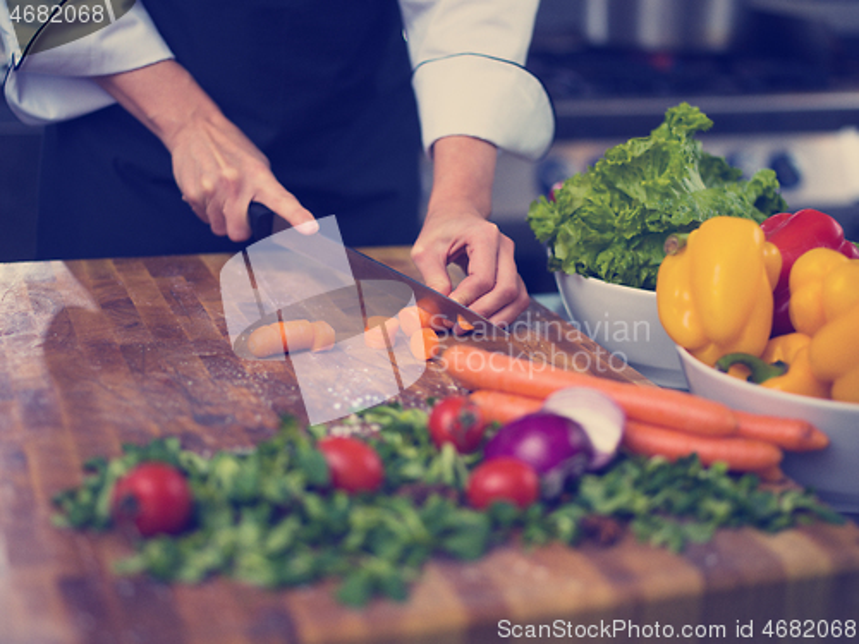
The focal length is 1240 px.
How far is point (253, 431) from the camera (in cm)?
86.6
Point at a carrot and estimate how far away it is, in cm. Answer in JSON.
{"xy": [557, 378], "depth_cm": 88.8}
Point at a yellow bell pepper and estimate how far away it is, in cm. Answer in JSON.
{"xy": [720, 289], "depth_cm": 85.8}
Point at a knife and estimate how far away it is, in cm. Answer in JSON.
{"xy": [382, 273], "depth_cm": 106.0}
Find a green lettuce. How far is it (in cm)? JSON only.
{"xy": [645, 203], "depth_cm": 99.5}
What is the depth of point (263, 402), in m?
0.910
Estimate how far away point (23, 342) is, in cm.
99.1
